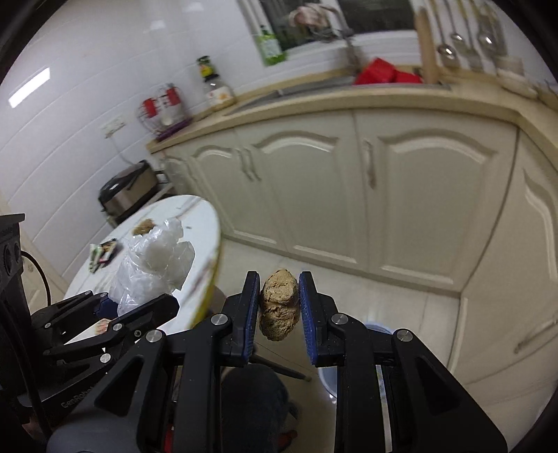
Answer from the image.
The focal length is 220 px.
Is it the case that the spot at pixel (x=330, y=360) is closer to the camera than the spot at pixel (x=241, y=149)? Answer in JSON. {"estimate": true}
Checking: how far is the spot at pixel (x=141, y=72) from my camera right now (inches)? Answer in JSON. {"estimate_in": 37.8}
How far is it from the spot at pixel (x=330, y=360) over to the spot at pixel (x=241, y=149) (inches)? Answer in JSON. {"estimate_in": 30.6}
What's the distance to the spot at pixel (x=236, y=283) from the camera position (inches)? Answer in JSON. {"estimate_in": 46.0}
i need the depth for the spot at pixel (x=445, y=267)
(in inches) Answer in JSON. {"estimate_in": 23.5}
